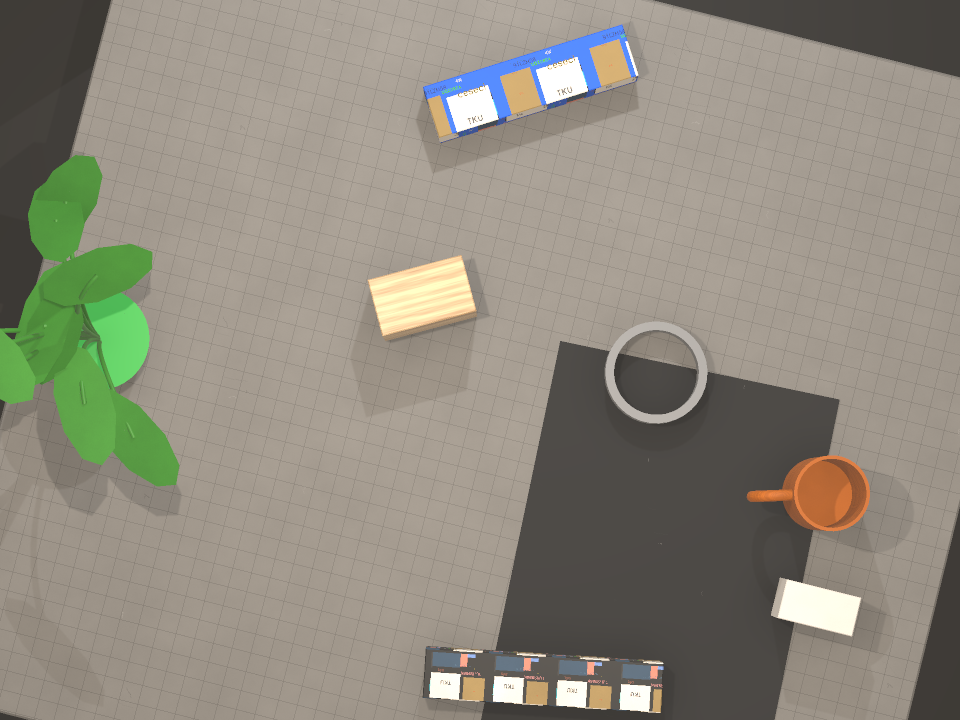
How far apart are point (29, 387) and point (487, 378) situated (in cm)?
49.0

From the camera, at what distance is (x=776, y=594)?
2.434m

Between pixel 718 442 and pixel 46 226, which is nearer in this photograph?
pixel 46 226

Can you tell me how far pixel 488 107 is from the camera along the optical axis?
242.7 cm

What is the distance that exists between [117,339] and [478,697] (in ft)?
1.469

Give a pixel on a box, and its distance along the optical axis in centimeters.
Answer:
(531,84), 242.8 centimeters

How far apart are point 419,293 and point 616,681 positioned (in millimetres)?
385

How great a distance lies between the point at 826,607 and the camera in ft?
7.810

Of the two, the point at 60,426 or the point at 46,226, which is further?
the point at 60,426

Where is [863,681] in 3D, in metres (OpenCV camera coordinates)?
(0.345, 0.289, 2.437)

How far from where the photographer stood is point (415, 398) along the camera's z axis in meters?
2.453

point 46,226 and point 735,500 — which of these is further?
point 735,500

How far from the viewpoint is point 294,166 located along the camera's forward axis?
97.02 inches

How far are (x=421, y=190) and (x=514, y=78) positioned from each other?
134 mm

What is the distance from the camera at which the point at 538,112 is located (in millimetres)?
2464

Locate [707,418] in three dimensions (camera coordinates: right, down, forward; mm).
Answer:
(205, 53, 2449)

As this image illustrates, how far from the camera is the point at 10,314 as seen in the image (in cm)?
313.2

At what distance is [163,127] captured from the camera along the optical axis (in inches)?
97.12
